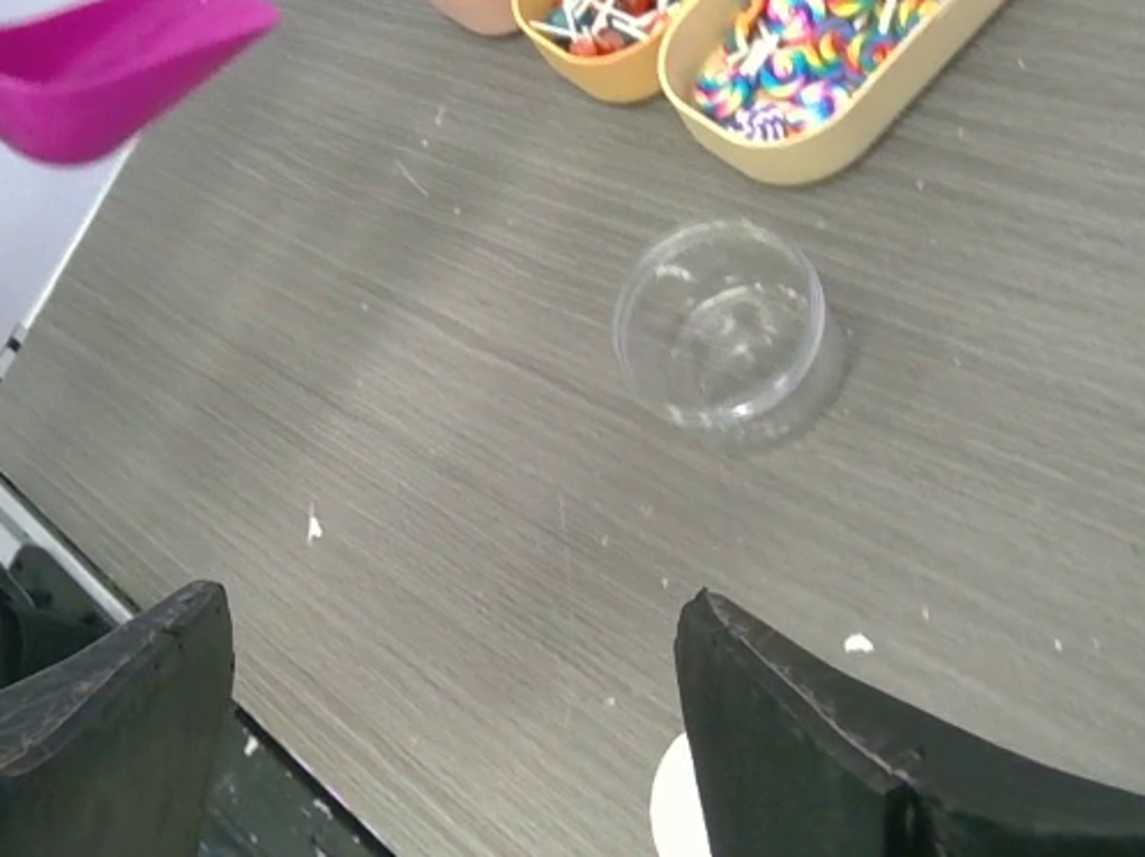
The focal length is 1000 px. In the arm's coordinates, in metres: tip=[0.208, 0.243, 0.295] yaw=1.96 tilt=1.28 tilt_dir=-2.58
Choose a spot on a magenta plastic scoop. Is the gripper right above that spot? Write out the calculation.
Magenta plastic scoop: pixel (65, 77)
Where the gripper would land: (817, 763)
Error right in the picture ≈ -0.179 m
Error up in the picture ≈ 0.217 m
Picture right, in the arm's axes = (cos(yaw), sin(yaw)) = (cos(1.96), sin(1.96)) = (-0.379, 0.925)
Picture up, in the arm's axes = (-sin(yaw), cos(yaw)) = (-0.925, -0.379)
Move = error right × picture right + error up × picture up = -0.179 × (-0.379, 0.925) + 0.217 × (-0.925, -0.379) = (-0.133, -0.248) m
Goal = tip + move = (0.208, 0.243) + (-0.133, -0.248) = (0.075, -0.005) m
Length of the move = √((-0.133)² + (-0.248)²) = 0.281 m
Lined up (within 0.02 m)? 0.281 ≥ 0.02, so no
